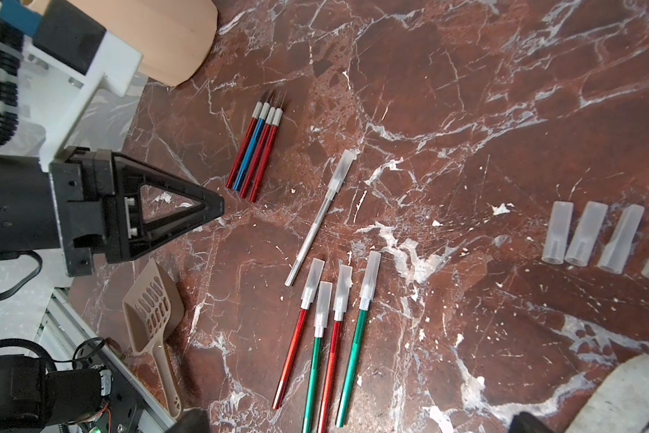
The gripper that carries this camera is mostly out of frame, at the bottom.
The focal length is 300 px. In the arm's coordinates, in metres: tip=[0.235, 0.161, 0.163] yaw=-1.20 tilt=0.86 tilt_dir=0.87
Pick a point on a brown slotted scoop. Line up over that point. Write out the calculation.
Brown slotted scoop: pixel (154, 311)
Going straight down, the gripper lands at: (459, 375)
Error right in the picture ≈ -0.409 m
Error up in the picture ≈ 0.056 m
Picture right, in the arm's axes = (cos(yaw), sin(yaw)) = (cos(-1.20), sin(-1.20)) = (0.362, -0.932)
Picture up, in the arm's axes = (-sin(yaw), cos(yaw)) = (0.932, 0.362)
Move = error right × picture right + error up × picture up = -0.409 × (0.362, -0.932) + 0.056 × (0.932, 0.362) = (-0.096, 0.401) m
New position = tip + move = (0.235, 0.161) + (-0.096, 0.401) = (0.139, 0.562) m
Distance to move = √((-0.096)² + 0.401²) = 0.412 m
Already lined up (within 0.02 m)? 0.412 ≥ 0.02, so no
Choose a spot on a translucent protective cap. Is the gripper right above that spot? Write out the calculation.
Translucent protective cap: pixel (316, 269)
Going straight down, the gripper lands at: (459, 375)
Error right in the picture ≈ -0.128 m
Error up in the picture ≈ 0.084 m
Picture right, in the arm's axes = (cos(yaw), sin(yaw)) = (cos(-1.20), sin(-1.20)) = (0.362, -0.932)
Picture up, in the arm's axes = (-sin(yaw), cos(yaw)) = (0.932, 0.362)
Move = error right × picture right + error up × picture up = -0.128 × (0.362, -0.932) + 0.084 × (0.932, 0.362) = (0.032, 0.150) m
New position = tip + move = (0.235, 0.161) + (0.032, 0.150) = (0.267, 0.311) m
Distance to move = √(0.032² + 0.150²) = 0.153 m
Lined up (within 0.02 m)? 0.153 ≥ 0.02, so no
